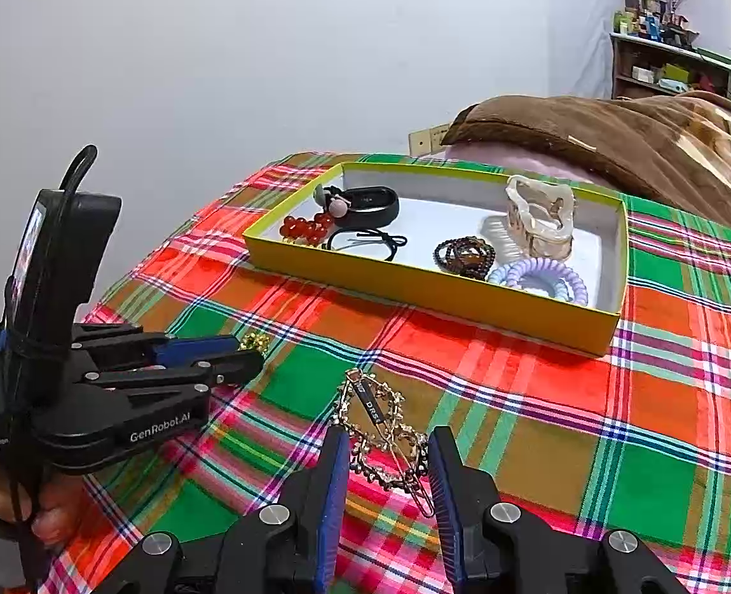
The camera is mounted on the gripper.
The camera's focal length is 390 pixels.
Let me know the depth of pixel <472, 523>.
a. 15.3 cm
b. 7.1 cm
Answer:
b. 7.1 cm
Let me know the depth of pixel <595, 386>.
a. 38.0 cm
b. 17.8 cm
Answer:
b. 17.8 cm
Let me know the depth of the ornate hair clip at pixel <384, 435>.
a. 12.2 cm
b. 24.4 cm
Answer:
a. 12.2 cm
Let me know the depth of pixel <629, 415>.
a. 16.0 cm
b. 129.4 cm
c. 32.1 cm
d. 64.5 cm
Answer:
a. 16.0 cm
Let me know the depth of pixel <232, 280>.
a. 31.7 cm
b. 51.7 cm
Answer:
a. 31.7 cm
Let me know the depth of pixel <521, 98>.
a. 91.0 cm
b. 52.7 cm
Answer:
b. 52.7 cm
